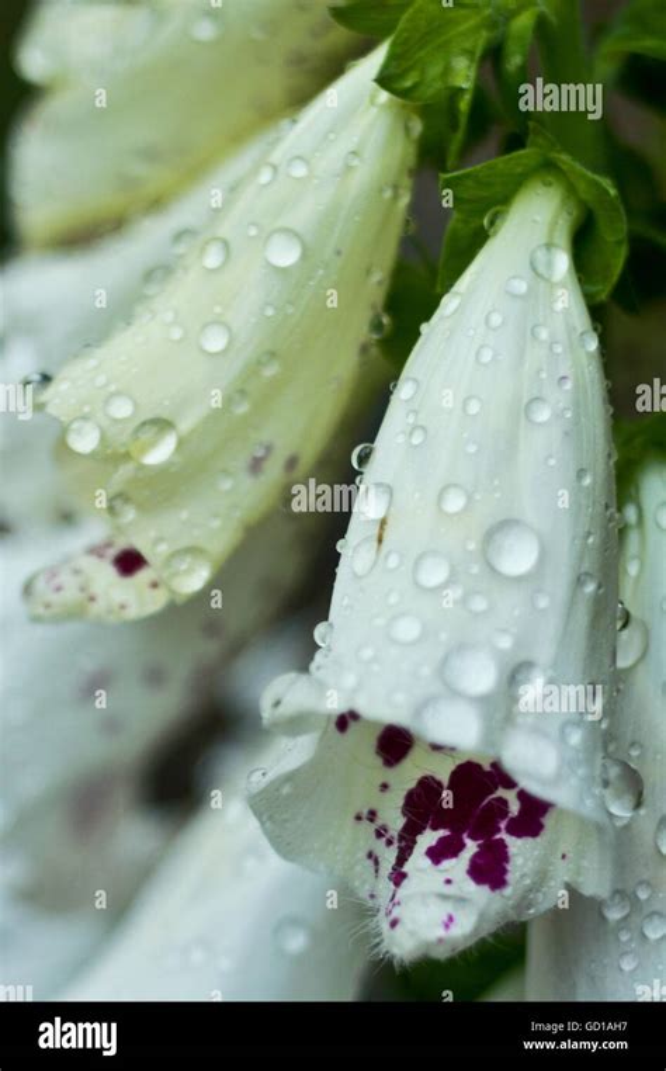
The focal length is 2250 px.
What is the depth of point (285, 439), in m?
0.163
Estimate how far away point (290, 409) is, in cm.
16.2
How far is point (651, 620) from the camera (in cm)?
15.4
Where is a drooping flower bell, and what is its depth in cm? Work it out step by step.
Position in the image: (468, 616)
Opposite edges: (412, 953), (547, 172)
Size in the image = √((547 - 412)² + (953 - 172)²) = 793 px
Actual size ≈ 5.0 cm
Depth = focal length × actual size / size in the image = 2250 × 5.0 / 793 = 14.2 cm
